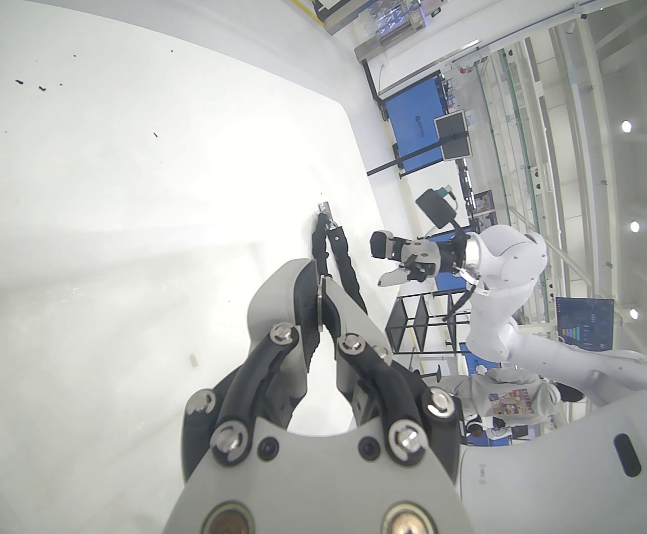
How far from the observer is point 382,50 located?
3.53m

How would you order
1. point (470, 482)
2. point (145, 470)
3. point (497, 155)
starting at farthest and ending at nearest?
point (497, 155) > point (470, 482) > point (145, 470)

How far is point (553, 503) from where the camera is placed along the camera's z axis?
0.33m

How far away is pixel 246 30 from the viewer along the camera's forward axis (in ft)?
5.50

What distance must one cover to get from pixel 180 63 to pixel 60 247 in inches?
9.85

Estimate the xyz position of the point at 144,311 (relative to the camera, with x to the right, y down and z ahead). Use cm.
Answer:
(-13.6, 2.7, 18.4)

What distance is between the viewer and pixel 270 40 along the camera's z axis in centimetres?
189.6

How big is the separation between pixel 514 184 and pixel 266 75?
565.6cm

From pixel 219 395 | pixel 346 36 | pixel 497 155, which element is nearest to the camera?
pixel 219 395

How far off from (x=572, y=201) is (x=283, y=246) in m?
6.00

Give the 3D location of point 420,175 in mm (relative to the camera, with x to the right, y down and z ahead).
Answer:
(1736, -1752, 4088)

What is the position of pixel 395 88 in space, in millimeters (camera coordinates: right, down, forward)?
(1233, -3048, 3765)

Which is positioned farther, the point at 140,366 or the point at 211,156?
the point at 211,156

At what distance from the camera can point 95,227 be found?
0.17 meters

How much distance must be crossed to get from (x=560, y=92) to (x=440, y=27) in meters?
2.32

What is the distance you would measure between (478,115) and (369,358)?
18.893 feet

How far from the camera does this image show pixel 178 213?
0.753 ft

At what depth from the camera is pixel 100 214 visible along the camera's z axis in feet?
0.58

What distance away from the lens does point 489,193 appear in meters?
4.61

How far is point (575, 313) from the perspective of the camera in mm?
2920

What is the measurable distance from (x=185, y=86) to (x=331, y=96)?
9.949 ft

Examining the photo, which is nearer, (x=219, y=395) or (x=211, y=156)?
(x=219, y=395)

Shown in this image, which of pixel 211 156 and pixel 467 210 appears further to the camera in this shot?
pixel 467 210
